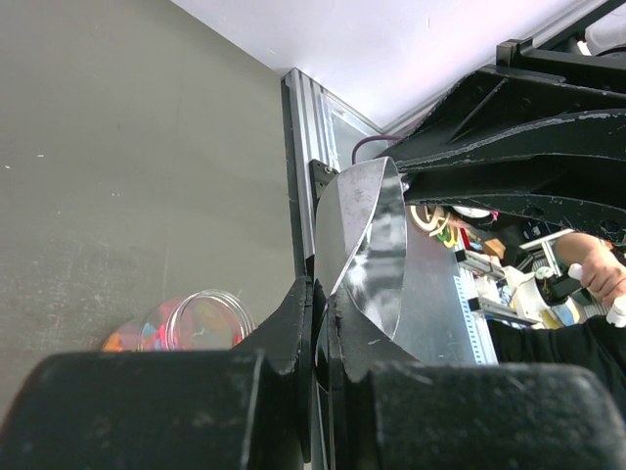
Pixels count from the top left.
Input: Is the spot at (511, 64) or is the spot at (161, 197) the farther one from the camera?
Output: The spot at (161, 197)
Input: The spot at (225, 131) is less than 40 inches from camera, true? Write 1 for yes and 0 for no.
Output: 1
Input: What's the camera depth reading for the spot at (332, 298)? (in inches) Roughly is fine. Write numbers in words.
Output: Five inches
Input: Checking: how far is the spot at (514, 317) from my camera right now? (in inches) Roughly is fine. Write numbers in words.
Output: Forty-one inches
Input: Compute the depth of the spot at (348, 96) in camera coordinates. (in inches) Roughly is fine. Write numbers in words.
Output: Thirty-two inches
Input: Quick check: how far is the spot at (511, 64) from the spot at (161, 197)? (in inches) Roughly is fine. Write numbers in words.
Output: Fourteen inches
Input: What's the depth to the spot at (509, 176)? (in inches) Roughly is fine. Write numbers in words.
Output: Eight inches
